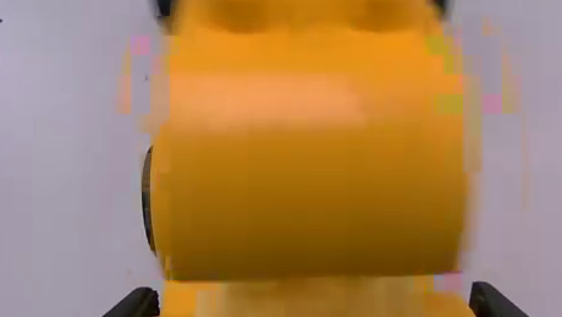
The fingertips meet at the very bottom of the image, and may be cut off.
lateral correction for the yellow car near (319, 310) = 0.1 cm right
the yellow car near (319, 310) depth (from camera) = 6.3 cm
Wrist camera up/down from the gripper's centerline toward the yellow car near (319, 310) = Up
